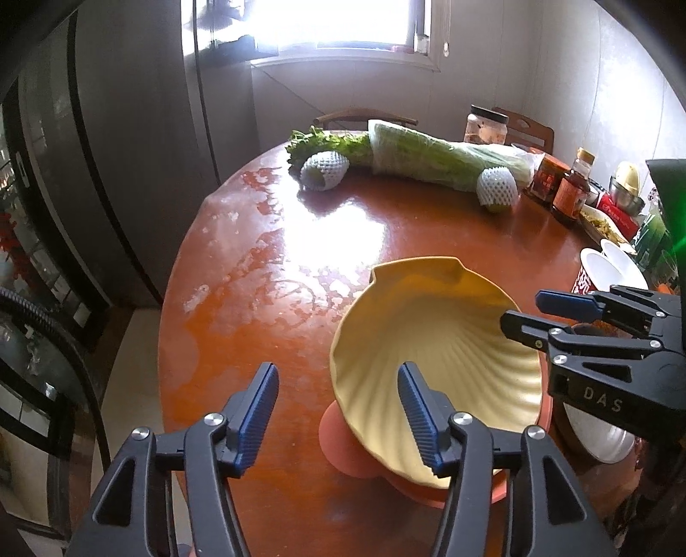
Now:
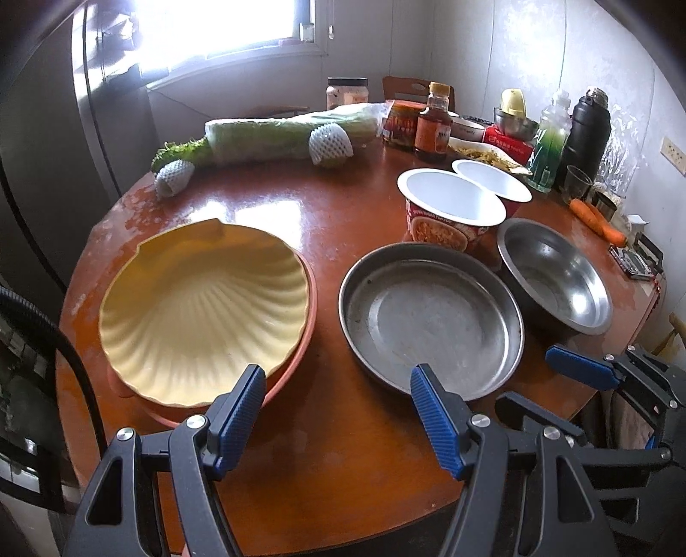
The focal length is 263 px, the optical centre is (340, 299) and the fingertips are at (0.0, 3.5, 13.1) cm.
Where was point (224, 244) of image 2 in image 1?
[459, 291]
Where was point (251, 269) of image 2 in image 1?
[484, 327]
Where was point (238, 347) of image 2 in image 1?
[479, 412]
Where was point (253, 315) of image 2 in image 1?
[488, 379]
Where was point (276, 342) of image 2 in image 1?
[516, 412]
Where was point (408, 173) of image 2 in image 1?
[585, 251]
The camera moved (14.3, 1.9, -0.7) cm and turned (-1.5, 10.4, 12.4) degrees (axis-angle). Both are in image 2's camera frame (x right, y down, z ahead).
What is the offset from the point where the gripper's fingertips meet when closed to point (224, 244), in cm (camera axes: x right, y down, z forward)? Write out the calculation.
Match in image 1: (459, 291)
Lens distortion: too large to triangulate
Estimated depth ~ 19.4 cm
Right of the camera ~ -9.4 cm
Down from the camera ~ -4.5 cm
From the fingertips = (right, down, depth) - fingertips = (-9.4, -4.5, 19.4) - (0.0, 3.5, 13.1) = (-9.4, -8.0, 6.3) cm
Between the fingers? no
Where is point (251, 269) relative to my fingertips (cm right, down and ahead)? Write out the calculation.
Match in image 1: (484, 327)
Lens distortion: too large to triangulate
Estimated depth ~ 19.6 cm
Right of the camera ~ -7.0 cm
Down from the camera ~ -2.3 cm
From the fingertips = (right, down, depth) - fingertips = (-7.0, -2.3, 19.6) - (0.0, 3.5, 13.1) = (-7.0, -5.8, 6.5) cm
Between the fingers? no
